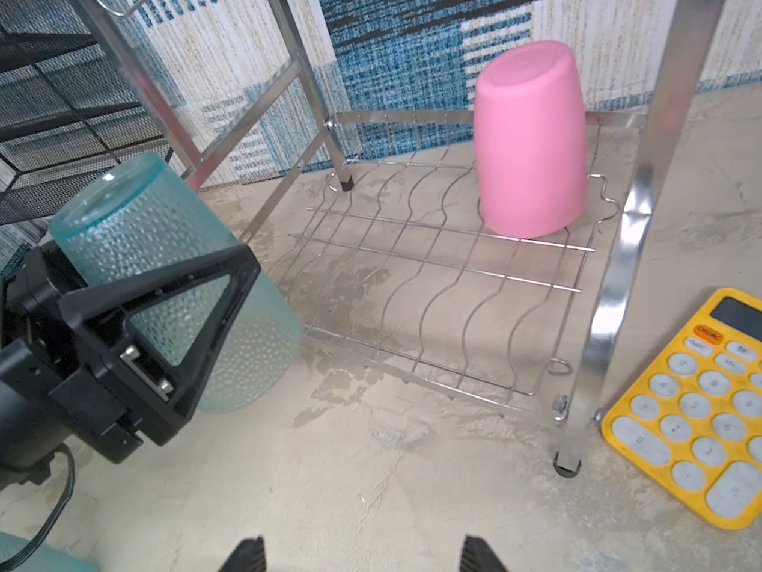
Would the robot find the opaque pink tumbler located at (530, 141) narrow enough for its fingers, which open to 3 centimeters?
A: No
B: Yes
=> A
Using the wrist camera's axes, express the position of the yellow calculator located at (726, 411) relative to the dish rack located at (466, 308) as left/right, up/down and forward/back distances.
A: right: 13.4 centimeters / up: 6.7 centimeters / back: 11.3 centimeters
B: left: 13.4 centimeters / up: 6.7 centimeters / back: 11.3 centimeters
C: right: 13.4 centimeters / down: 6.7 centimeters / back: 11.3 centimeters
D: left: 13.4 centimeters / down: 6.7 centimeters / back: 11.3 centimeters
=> C
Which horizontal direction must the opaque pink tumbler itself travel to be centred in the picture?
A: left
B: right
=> A
